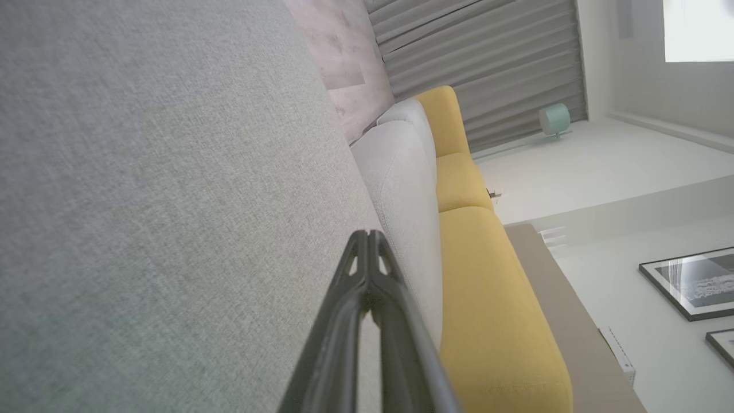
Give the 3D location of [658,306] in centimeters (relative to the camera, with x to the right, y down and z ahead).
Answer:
(141.6, 42.5, 127.9)

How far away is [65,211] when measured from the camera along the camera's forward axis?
95 mm

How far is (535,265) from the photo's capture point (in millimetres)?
1481

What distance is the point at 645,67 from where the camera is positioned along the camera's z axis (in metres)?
2.400

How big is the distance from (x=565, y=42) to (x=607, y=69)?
525 millimetres

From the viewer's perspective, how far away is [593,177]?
6.660 feet

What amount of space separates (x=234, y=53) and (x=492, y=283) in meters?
1.095

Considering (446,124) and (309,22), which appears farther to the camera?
(446,124)

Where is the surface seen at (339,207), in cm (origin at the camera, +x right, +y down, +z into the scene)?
(-2.8, -1.1, 29.1)

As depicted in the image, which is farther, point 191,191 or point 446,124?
point 446,124

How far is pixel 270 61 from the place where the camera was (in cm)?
24.9

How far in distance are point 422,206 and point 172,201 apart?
0.857m

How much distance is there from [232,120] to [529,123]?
388.7 centimetres

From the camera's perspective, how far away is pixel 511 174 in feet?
8.529

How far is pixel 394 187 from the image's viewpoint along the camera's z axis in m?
0.715

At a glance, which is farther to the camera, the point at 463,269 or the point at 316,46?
the point at 316,46

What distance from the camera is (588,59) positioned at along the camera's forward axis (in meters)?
2.847

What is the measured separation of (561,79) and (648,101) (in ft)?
2.839

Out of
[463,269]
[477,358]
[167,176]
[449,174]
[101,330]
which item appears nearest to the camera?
[101,330]

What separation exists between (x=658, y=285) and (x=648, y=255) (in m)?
0.288

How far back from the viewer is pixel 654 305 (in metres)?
1.293

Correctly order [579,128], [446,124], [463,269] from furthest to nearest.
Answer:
[579,128]
[446,124]
[463,269]

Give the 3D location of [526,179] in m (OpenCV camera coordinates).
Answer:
(1.384, -0.341, 2.402)
